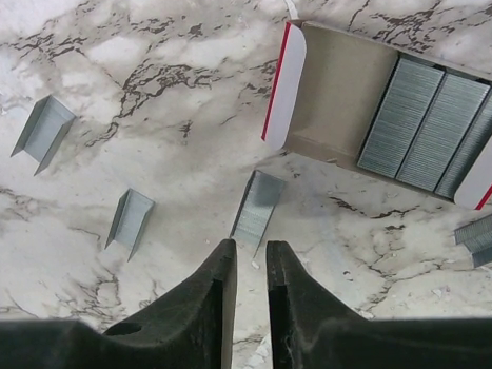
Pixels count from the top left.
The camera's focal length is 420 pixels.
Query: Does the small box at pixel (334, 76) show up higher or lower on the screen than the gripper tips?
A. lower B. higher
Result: B. higher
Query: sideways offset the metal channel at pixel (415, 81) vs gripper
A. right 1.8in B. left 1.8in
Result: A. right 1.8in
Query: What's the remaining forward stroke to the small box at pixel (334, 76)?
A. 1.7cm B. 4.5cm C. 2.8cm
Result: C. 2.8cm
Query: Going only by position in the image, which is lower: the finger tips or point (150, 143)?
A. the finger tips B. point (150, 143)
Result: A. the finger tips
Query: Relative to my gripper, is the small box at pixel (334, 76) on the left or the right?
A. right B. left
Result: A. right
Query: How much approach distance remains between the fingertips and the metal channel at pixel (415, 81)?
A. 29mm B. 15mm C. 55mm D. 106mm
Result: B. 15mm
